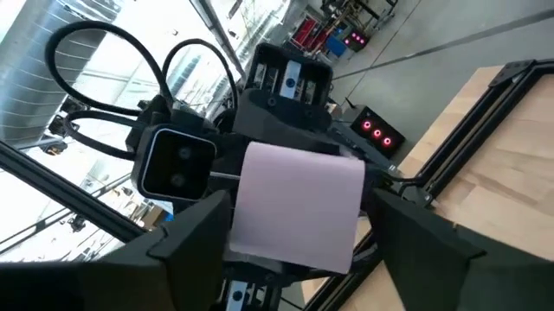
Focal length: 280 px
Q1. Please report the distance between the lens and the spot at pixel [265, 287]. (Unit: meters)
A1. 0.19 metres.

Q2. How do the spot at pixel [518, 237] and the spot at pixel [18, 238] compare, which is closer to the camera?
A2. The spot at pixel [518, 237].

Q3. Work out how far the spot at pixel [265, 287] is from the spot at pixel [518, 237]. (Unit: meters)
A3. 0.40 metres.

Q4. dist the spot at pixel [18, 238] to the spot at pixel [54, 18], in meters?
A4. 2.44 metres.

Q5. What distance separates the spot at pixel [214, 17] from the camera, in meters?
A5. 4.58 metres.

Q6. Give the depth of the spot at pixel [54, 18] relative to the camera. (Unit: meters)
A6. 2.27 metres.

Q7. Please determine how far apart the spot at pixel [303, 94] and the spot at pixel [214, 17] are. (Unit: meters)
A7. 4.99 metres.

